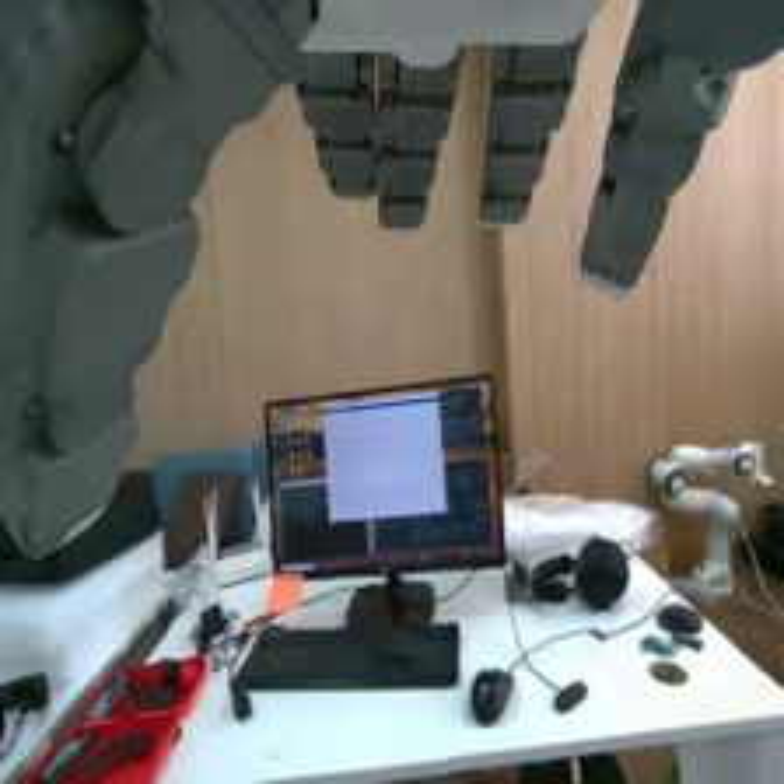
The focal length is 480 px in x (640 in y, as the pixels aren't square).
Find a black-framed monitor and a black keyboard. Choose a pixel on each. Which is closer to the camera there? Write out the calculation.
Black-framed monitor: pixel (386, 474), depth ~ 109.0 cm
Black keyboard: pixel (351, 656), depth ~ 94.9 cm
Comparison: 94.9 < 109.0
Closer to the camera: black keyboard
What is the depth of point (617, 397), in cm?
251.1
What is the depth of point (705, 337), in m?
2.60
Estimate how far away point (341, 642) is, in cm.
99.8
